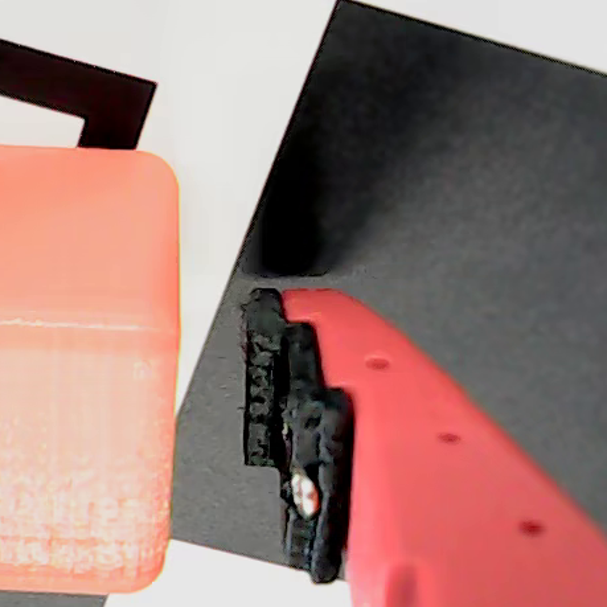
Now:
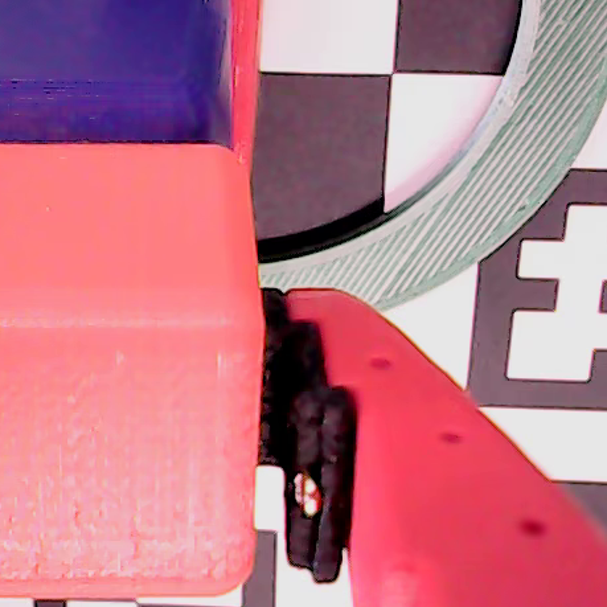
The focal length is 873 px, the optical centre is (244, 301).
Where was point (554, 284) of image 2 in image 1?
out of view
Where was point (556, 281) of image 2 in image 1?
out of view
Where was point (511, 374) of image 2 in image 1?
out of view
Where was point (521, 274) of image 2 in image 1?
out of view
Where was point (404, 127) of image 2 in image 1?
out of view
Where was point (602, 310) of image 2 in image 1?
out of view
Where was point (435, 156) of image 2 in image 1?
out of view
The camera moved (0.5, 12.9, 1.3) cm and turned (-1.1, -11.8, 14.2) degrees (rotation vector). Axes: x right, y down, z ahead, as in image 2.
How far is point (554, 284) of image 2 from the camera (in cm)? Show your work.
Match in image 1: out of view, so can't triangulate
Depth ≈ 10.1 cm
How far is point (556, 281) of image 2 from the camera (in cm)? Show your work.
Match in image 1: out of view, so can't triangulate
Depth ≈ 10.1 cm
